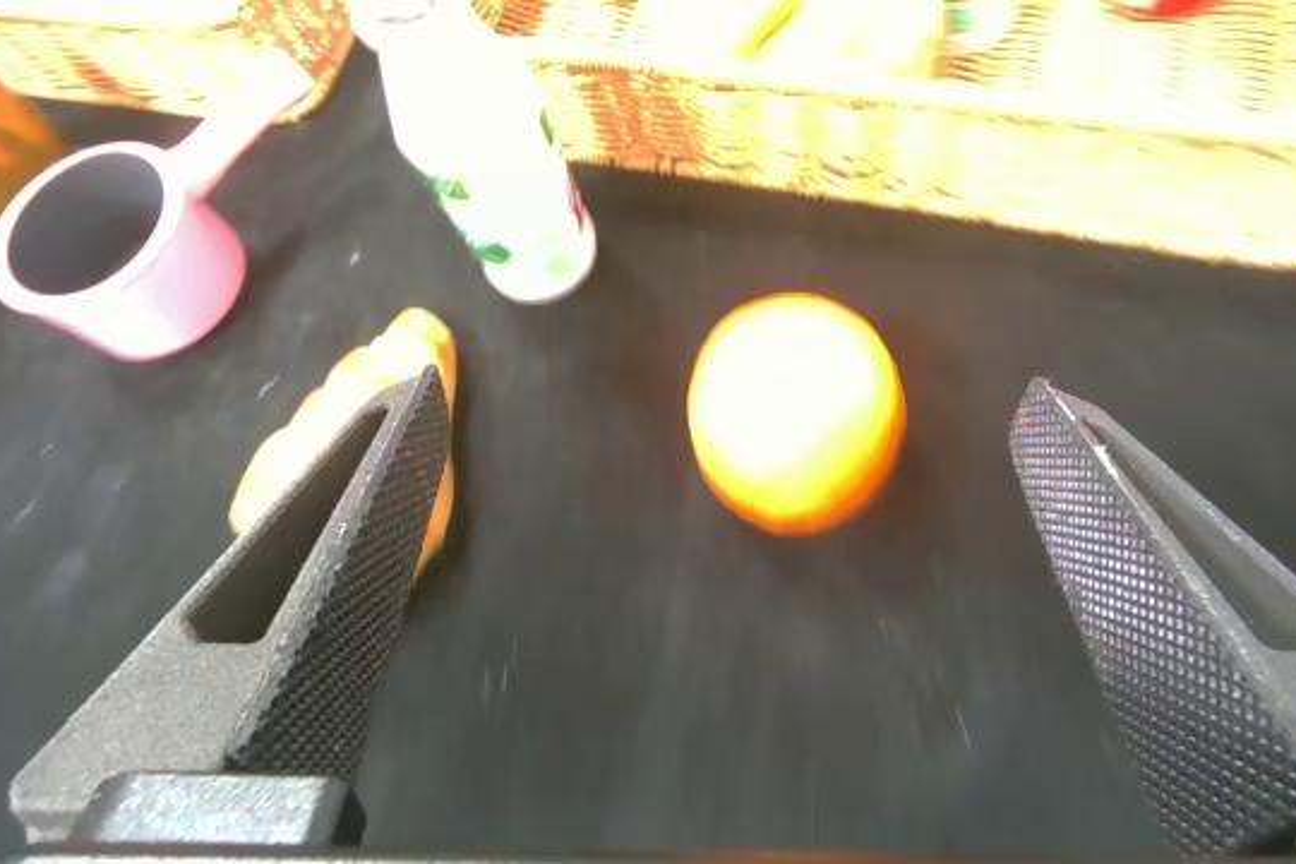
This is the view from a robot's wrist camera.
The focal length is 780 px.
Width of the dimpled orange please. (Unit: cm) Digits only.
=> 6.7
